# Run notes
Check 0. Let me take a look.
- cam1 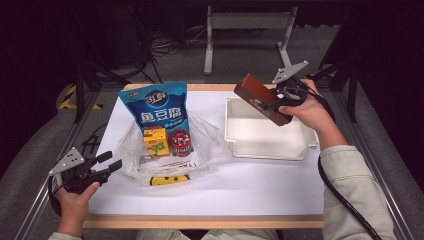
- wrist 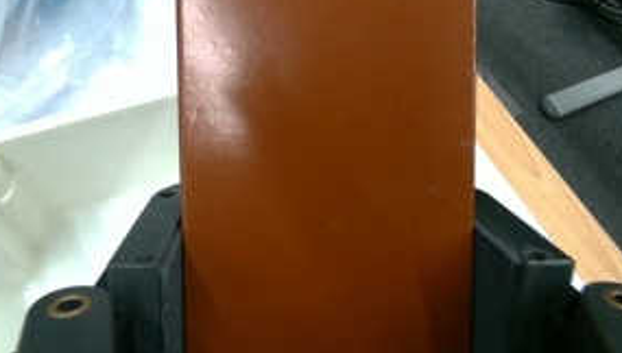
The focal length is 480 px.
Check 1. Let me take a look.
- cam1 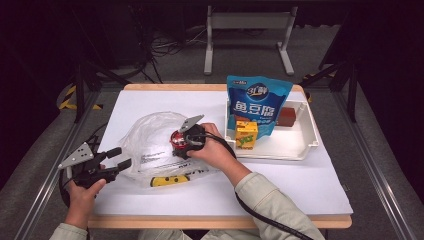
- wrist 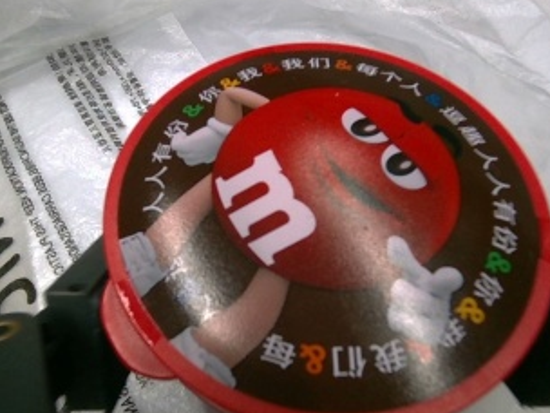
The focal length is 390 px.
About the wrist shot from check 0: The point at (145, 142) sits 23.6 cm from the camera.
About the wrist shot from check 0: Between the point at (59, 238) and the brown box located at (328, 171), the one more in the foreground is the brown box located at (328, 171).
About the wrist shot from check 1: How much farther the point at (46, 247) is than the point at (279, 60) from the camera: 6.4 cm.
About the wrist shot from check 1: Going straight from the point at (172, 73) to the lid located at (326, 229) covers 14.3 cm.
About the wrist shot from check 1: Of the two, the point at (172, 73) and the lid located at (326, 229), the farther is the point at (172, 73).
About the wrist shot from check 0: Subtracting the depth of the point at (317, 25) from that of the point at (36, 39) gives 16.0 cm.
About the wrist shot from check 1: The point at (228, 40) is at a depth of 18.0 cm.
